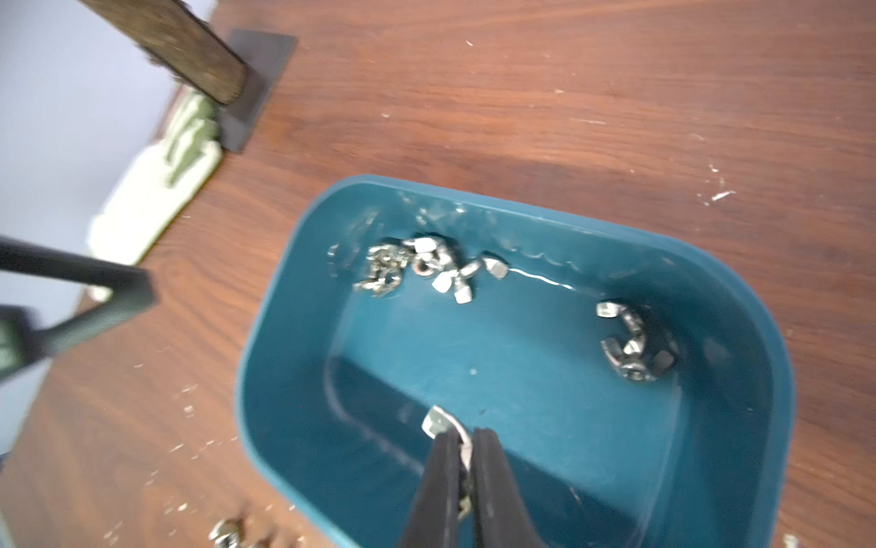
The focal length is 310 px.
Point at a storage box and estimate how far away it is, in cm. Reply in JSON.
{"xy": [284, 304], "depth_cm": 20.1}
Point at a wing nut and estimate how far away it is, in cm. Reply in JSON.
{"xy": [439, 421], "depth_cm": 18.3}
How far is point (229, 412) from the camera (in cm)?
27.4
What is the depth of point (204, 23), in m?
0.338
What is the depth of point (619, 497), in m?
0.157
